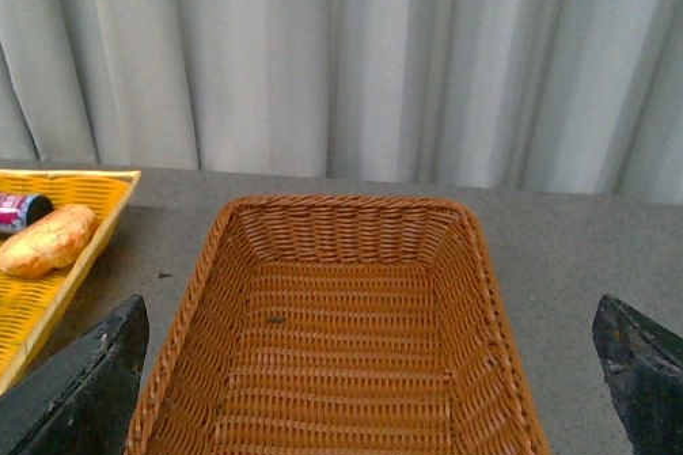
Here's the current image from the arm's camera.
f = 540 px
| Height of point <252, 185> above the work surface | 0.0 inches |
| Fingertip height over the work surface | 10.7 inches |
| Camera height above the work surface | 13.4 inches |
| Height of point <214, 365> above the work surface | 0.9 inches |
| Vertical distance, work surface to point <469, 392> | 1.1 inches |
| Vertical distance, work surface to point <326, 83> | 4.9 inches |
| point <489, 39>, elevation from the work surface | 7.3 inches |
